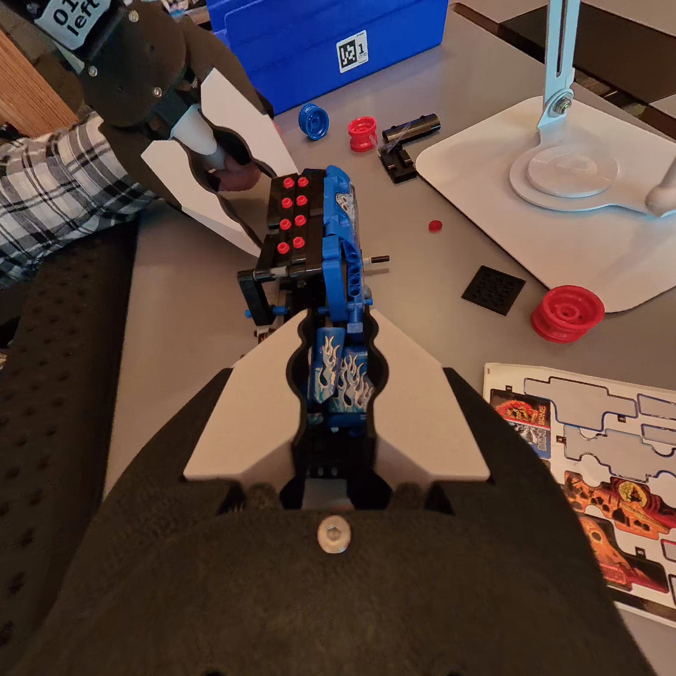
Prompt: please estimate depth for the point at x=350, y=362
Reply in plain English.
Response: The z-distance from the camera to the point at x=350, y=362 is 14 cm.

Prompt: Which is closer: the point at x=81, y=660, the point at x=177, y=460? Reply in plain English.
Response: Between the point at x=81, y=660 and the point at x=177, y=460, the lens is nearest to the point at x=81, y=660.

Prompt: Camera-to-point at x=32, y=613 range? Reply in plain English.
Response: Seen from the camera, the point at x=32, y=613 lies at a depth of 15 cm.

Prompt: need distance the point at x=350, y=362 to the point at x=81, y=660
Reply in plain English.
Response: Going straight from the point at x=350, y=362 to the point at x=81, y=660 covers 11 cm.

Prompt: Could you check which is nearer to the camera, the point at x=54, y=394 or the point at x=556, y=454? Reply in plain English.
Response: The nearer to the camera, of the point at x=54, y=394 and the point at x=556, y=454, is the point at x=556, y=454.

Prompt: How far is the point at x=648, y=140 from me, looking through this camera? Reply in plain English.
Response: The distance between the camera and the point at x=648, y=140 comes out to 24 cm.

